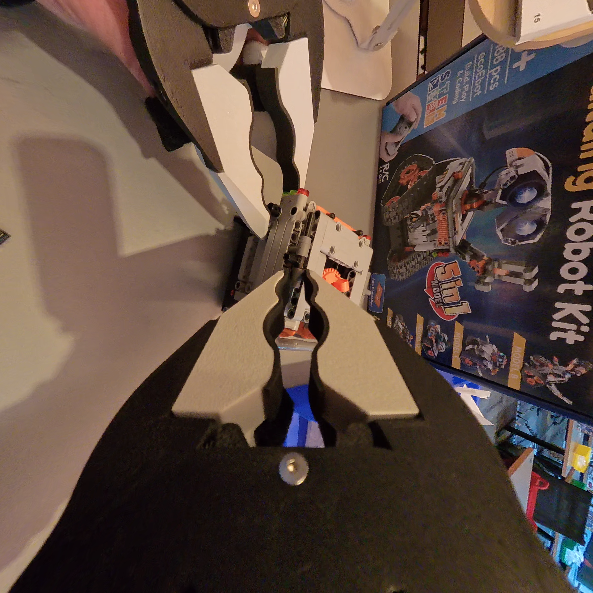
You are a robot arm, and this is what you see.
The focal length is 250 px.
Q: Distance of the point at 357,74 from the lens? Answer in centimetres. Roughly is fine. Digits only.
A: 30
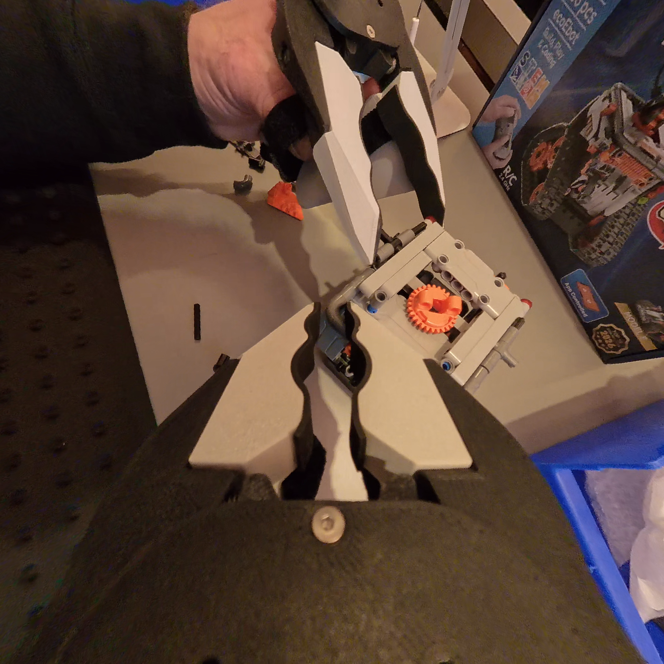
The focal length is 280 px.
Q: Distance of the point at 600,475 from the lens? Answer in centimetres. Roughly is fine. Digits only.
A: 22
